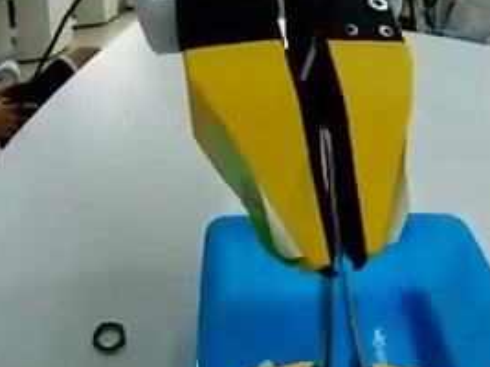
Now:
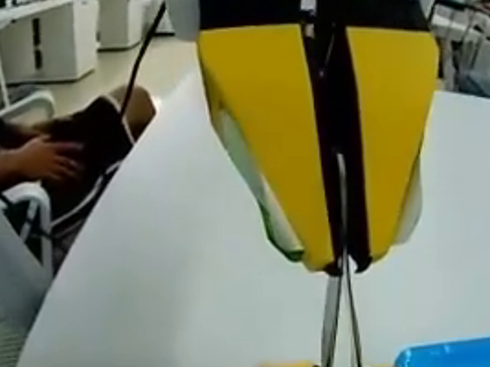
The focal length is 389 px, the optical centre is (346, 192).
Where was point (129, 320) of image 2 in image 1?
[15, 221]
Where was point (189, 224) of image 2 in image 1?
[91, 140]
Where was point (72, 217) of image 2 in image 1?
hidden
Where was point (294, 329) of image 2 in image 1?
[156, 223]
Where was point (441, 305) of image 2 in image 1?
hidden
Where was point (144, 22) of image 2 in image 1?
out of view
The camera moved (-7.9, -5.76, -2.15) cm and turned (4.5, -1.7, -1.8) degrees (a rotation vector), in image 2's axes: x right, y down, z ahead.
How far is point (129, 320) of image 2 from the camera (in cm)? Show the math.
In image 1: (15, 221)
Lens distortion: too large to triangulate
Depth by eye ~ 22.5 cm
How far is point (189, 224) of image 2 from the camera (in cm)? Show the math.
In image 1: (91, 140)
Lens distortion: too large to triangulate
Depth by eye ~ 32.0 cm
